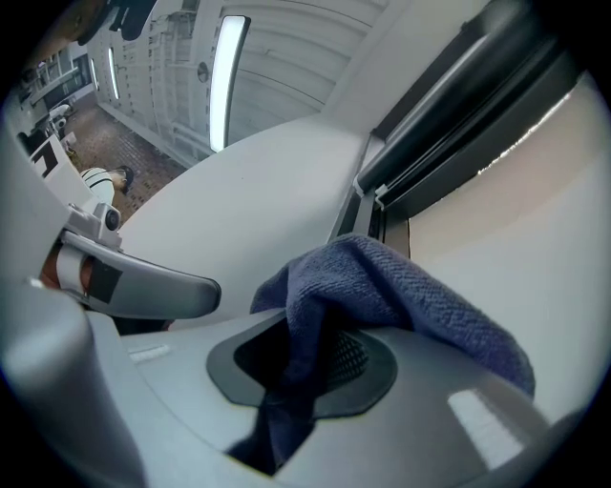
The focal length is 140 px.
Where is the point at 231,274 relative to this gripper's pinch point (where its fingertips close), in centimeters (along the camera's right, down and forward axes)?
(-8.6, -1.1, 6.3)

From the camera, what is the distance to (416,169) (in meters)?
0.143

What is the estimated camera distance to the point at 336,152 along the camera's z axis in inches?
16.83

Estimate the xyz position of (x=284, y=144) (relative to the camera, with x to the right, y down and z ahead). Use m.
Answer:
(-0.055, -0.252, 0.332)

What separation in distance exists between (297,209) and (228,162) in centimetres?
16.3

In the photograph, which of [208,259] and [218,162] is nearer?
[208,259]

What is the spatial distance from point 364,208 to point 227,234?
0.197 meters

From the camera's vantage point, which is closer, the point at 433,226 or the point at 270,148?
the point at 433,226

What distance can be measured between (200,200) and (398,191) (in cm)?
28.8

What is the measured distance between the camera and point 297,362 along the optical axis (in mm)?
81

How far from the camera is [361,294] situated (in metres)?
0.070

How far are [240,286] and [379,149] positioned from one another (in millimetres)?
730

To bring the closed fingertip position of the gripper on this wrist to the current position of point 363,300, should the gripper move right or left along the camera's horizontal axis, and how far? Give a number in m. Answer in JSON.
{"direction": "right", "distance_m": 0.038}

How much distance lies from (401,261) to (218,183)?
267mm

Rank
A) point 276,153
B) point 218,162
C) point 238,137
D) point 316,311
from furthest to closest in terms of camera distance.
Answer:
1. point 238,137
2. point 276,153
3. point 218,162
4. point 316,311

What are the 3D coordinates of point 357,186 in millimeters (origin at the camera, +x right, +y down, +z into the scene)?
(89, -94, 230)

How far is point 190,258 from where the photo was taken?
154 mm

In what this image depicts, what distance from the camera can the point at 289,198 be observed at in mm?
260

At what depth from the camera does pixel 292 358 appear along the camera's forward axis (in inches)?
3.20

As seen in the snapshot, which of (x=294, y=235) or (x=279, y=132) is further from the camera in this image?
(x=279, y=132)

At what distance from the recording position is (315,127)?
46.6cm

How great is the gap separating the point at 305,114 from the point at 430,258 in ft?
4.806

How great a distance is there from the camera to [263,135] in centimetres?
31.6

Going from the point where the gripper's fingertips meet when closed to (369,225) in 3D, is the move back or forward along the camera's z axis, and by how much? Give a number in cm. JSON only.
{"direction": "forward", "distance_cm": 5.9}

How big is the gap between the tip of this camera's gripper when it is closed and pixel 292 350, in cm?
3.2

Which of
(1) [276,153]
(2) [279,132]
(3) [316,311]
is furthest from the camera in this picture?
(2) [279,132]

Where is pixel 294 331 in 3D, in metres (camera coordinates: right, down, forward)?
(-0.006, 0.053, 0.077)
